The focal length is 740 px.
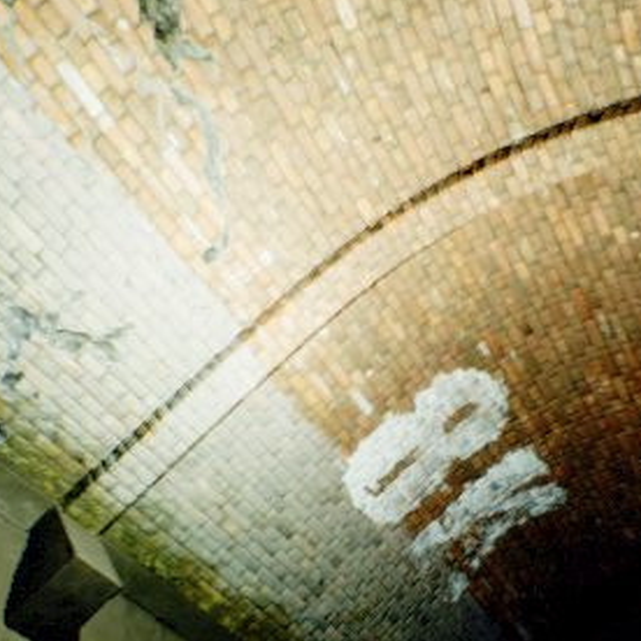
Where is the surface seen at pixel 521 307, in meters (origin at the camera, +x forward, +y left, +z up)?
(5.68, -1.55, 0.08)

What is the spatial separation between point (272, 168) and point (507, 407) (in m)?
2.71

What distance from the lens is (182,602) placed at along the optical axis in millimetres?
5329

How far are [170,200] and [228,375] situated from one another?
3.66 feet

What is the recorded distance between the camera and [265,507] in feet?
18.4

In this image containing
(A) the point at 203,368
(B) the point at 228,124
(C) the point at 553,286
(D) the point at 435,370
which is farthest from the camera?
(D) the point at 435,370

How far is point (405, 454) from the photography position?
237 inches

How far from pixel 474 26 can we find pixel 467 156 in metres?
0.78

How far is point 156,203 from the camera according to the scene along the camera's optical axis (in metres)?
4.83

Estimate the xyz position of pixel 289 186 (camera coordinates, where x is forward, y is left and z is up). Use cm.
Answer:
(514, 17, 81)

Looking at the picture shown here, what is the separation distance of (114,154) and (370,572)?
373 cm

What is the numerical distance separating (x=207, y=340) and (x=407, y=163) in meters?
1.77

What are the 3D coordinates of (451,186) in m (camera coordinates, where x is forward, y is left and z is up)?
(5.03, -0.88, 0.83)

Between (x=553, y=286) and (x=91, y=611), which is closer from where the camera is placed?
(x=91, y=611)

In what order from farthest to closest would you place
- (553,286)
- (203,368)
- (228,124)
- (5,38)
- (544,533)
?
1. (544,533)
2. (553,286)
3. (203,368)
4. (228,124)
5. (5,38)

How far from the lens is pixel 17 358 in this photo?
4681mm

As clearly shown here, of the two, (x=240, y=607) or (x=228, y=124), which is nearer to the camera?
(x=228, y=124)

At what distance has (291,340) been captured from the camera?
5.21 m

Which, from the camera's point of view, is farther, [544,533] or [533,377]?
[544,533]

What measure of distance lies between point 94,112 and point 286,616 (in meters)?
3.85

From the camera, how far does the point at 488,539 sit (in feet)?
21.7

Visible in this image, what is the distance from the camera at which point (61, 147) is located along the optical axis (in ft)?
14.7

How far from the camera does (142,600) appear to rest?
5198mm
